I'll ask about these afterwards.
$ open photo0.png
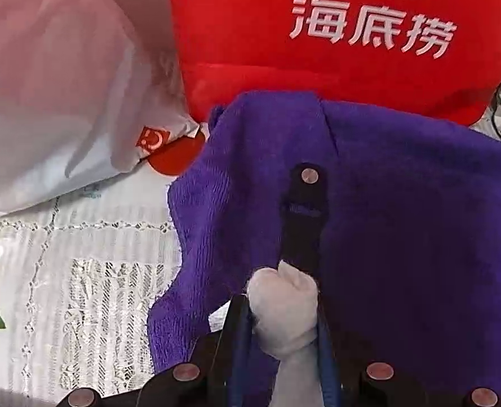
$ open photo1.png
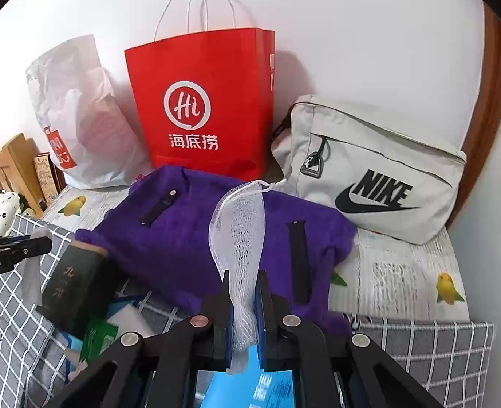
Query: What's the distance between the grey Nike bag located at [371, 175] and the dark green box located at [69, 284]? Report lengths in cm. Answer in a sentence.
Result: The straight-line distance between the grey Nike bag located at [371, 175] and the dark green box located at [69, 284] is 42.6 cm.
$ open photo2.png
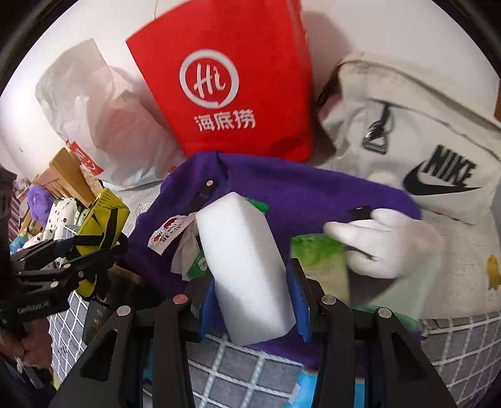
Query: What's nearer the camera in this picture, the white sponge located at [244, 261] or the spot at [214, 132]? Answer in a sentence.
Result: Between the white sponge located at [244, 261] and the spot at [214, 132], the lens is nearest to the white sponge located at [244, 261].
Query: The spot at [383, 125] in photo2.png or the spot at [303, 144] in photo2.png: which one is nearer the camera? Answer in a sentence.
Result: Looking at the spot at [383, 125] in photo2.png and the spot at [303, 144] in photo2.png, what sits nearer the lens is the spot at [383, 125] in photo2.png.
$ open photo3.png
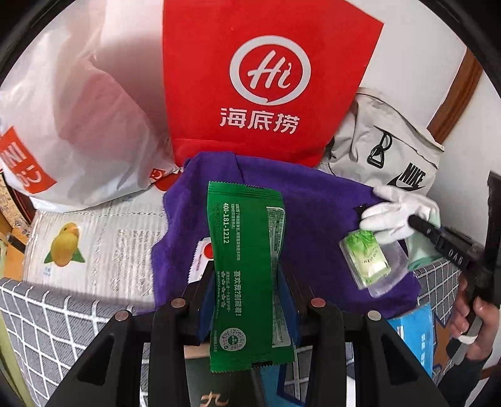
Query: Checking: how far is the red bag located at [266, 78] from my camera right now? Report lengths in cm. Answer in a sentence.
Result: The depth of the red bag located at [266, 78] is 16.3 cm.
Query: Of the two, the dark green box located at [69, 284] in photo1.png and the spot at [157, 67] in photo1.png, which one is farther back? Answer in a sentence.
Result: Of the dark green box located at [69, 284] in photo1.png and the spot at [157, 67] in photo1.png, the one sitting further away is the spot at [157, 67] in photo1.png.
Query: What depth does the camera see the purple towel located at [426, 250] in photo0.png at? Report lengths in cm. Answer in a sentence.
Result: The purple towel located at [426, 250] in photo0.png appears at a camera distance of 19.2 cm.
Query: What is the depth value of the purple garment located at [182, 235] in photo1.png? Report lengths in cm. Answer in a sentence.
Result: The estimated depth of the purple garment located at [182, 235] in photo1.png from the camera is 32.5 cm.
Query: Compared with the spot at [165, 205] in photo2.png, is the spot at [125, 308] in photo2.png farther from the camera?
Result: No.
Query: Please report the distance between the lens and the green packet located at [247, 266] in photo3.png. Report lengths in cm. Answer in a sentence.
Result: The distance between the camera and the green packet located at [247, 266] in photo3.png comes out to 11.2 cm.
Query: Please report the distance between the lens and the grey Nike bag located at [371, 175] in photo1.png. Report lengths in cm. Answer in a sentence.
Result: The scene depth at the grey Nike bag located at [371, 175] in photo1.png is 29.0 cm.
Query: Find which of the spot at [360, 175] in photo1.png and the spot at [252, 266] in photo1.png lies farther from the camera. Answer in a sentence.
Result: Checking the spot at [360, 175] in photo1.png against the spot at [252, 266] in photo1.png, the farther from the camera turns out to be the spot at [360, 175] in photo1.png.
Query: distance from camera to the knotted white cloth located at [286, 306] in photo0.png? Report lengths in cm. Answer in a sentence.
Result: Relative to the camera, the knotted white cloth located at [286, 306] in photo0.png sits at a depth of 10.9 cm.
